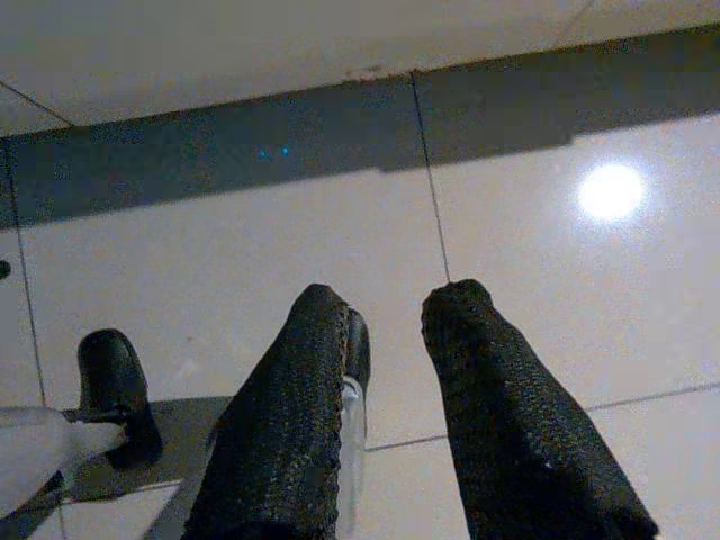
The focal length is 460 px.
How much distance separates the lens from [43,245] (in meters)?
0.610

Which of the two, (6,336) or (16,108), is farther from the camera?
(6,336)

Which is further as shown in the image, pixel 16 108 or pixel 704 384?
pixel 704 384

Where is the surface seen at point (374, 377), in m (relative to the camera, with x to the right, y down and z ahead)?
(0.017, 0.152, 0.612)

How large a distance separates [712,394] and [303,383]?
767 mm

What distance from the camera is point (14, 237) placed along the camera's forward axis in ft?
1.996

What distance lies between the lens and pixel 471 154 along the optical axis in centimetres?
63.3

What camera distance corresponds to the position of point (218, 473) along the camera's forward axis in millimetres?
58

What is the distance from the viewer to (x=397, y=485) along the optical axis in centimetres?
60.4

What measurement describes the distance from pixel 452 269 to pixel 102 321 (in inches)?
18.97

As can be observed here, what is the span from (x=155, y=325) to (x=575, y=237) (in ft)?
1.948

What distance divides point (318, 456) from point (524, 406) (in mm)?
29

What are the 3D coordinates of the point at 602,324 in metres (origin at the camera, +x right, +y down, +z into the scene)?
(0.337, 0.084, 0.631)

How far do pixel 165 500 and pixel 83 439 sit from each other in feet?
0.615

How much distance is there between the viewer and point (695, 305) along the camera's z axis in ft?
2.091

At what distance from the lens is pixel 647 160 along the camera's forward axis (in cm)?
65.0

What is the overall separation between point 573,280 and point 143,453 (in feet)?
2.037

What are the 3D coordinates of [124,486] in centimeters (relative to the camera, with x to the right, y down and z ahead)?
(-31.4, 29.4, 59.6)

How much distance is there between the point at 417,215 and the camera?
0.626m

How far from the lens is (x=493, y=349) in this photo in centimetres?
7.2
